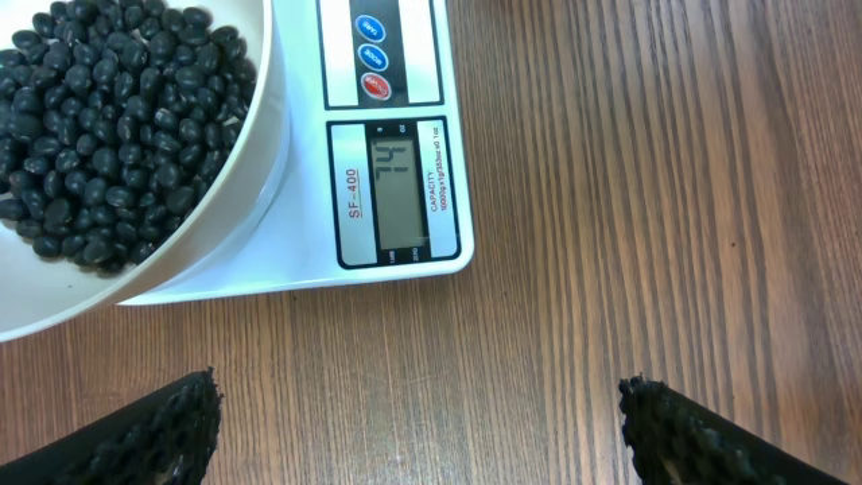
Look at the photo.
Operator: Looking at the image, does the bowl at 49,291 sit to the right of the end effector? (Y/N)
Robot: N
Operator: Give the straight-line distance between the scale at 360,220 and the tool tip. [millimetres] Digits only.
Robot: 117
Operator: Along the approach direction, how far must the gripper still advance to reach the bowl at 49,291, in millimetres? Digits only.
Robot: 63
